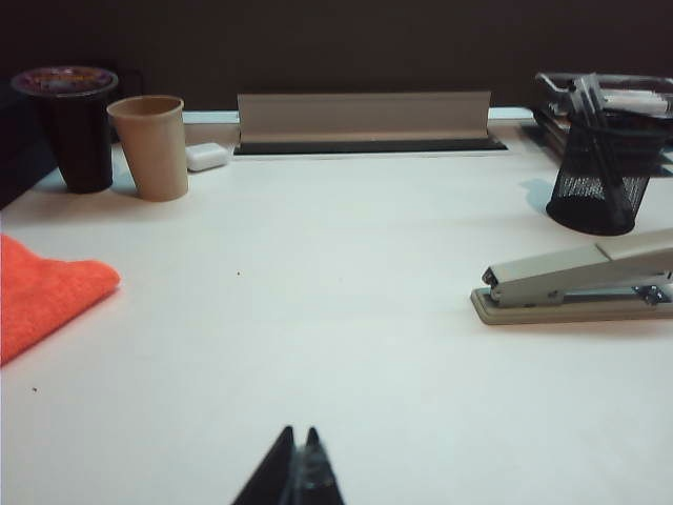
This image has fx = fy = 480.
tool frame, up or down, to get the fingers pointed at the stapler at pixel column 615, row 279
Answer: Down
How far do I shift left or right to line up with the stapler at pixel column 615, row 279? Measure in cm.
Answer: Right 19.8 cm
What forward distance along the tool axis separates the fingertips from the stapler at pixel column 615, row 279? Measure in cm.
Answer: 22.5 cm
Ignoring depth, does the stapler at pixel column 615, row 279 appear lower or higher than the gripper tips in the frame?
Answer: Higher
